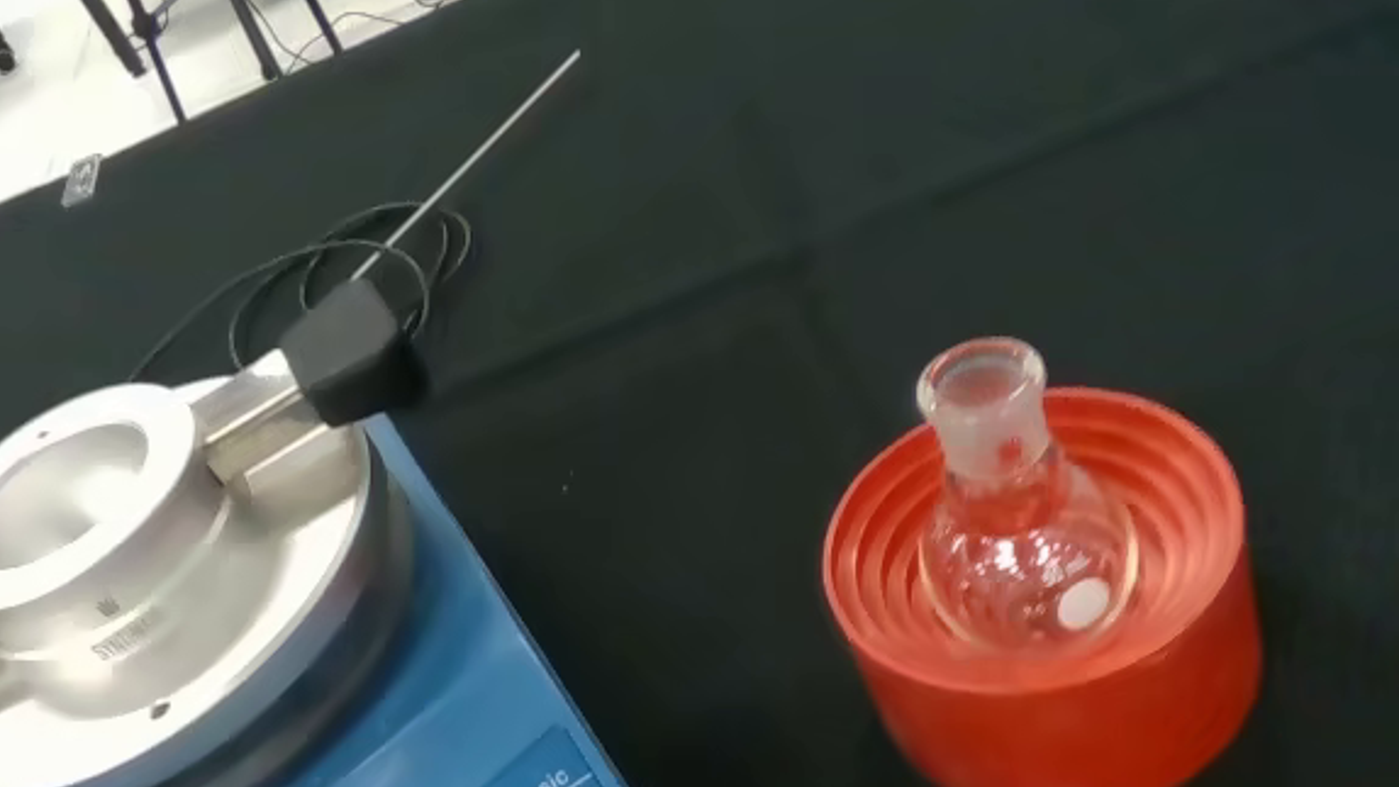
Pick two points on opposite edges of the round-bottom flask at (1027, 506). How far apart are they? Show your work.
Actual span ≈ 7.0 cm
Opposite edges: (1023, 343), (1032, 652)
Span in pixels = √((1032 - 1023)² + (652 - 343)²) = 309 px
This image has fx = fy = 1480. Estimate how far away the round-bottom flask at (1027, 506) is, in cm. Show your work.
Distance = focal length · actual span / span in pixels = 1480 · 7.0 / 309 = 33.5 cm
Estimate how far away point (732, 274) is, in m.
0.54
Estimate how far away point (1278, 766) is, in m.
0.34
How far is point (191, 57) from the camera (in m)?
2.99
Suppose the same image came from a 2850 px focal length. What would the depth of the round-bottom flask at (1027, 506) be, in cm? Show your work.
Distance = focal length · actual span / span in pixels = 2850 · 7.0 / 309 = 64.6 cm
